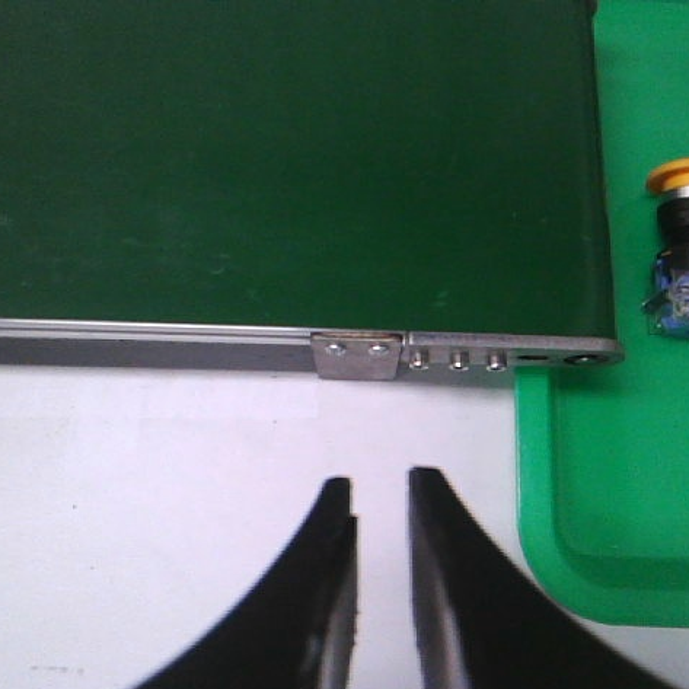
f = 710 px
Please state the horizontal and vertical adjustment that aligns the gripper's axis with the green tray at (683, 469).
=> 13.0 centimetres to the right, 9.3 centimetres down.
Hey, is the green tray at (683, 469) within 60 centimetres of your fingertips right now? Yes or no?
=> Yes.
